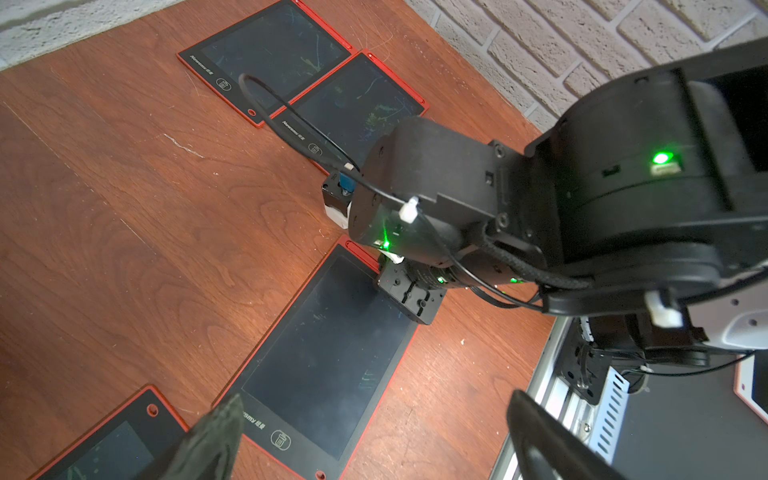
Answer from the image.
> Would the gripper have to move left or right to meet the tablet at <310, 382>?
In the photo, the tablet at <310, 382> is found to the left of the gripper.
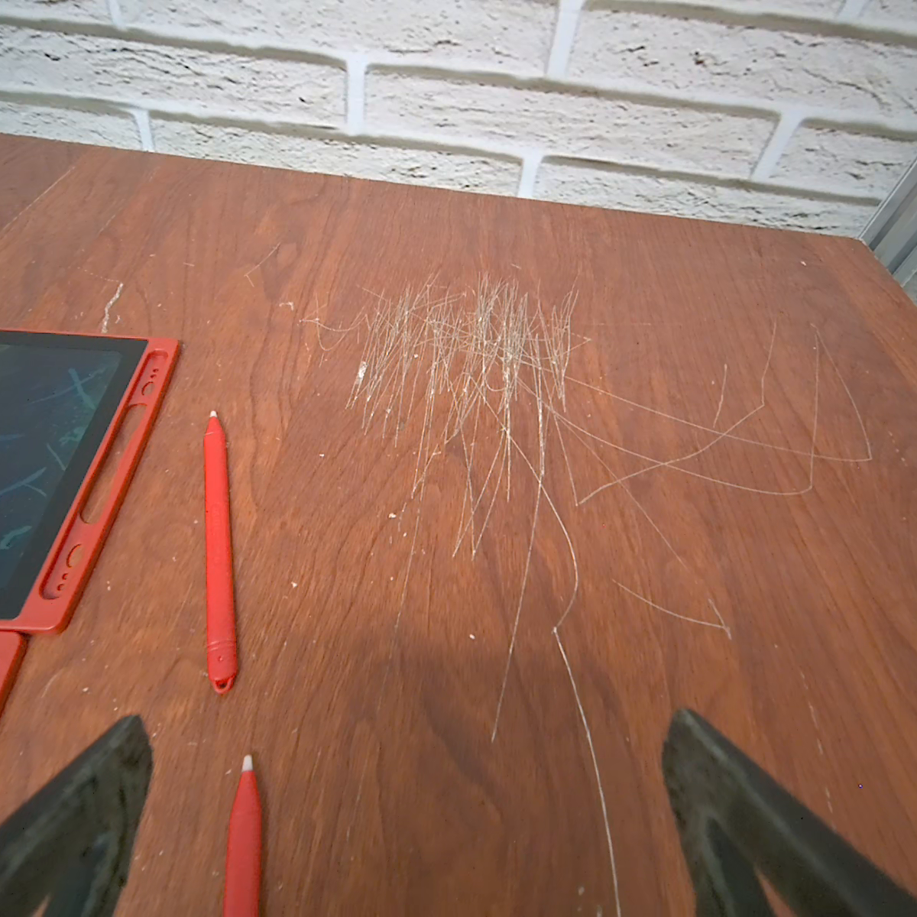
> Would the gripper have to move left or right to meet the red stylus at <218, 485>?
In the photo, the red stylus at <218, 485> is found to the left of the gripper.
